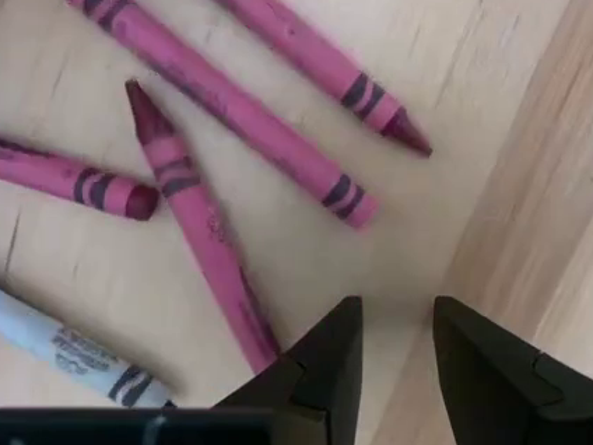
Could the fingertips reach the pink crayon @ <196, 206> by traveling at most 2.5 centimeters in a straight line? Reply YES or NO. NO
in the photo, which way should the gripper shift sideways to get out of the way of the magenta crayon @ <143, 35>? right
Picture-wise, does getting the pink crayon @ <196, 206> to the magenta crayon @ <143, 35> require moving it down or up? up
